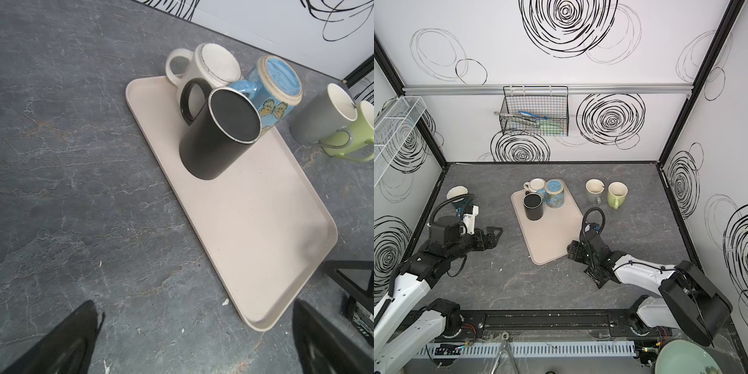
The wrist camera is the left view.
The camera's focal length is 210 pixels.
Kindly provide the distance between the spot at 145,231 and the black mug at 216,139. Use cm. 13.7
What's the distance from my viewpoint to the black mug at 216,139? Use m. 0.249
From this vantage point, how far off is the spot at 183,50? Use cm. 31.1
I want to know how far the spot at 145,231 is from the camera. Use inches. 10.3
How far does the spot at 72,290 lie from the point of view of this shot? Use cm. 21.4
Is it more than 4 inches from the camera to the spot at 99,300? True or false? true
